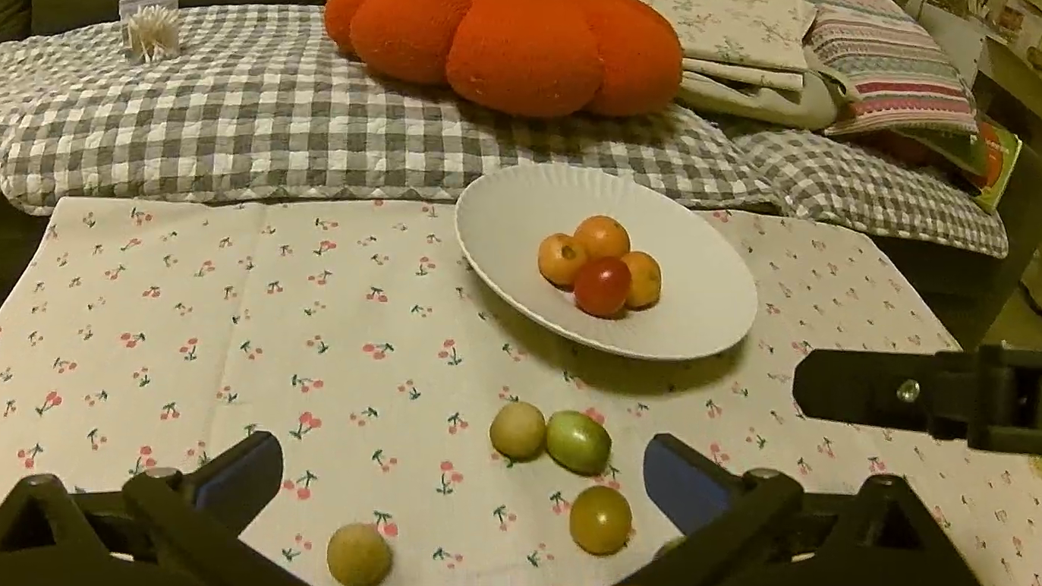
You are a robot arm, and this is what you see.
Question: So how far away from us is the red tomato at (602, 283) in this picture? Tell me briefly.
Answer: Approximately 13.3 in.

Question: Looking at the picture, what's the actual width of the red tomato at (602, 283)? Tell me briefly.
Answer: Roughly 1.4 in.

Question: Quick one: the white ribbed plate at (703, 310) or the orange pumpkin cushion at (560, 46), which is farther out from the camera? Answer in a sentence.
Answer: The more distant is the orange pumpkin cushion.

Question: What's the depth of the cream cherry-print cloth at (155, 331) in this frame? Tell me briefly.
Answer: Looks like 12.0 in.

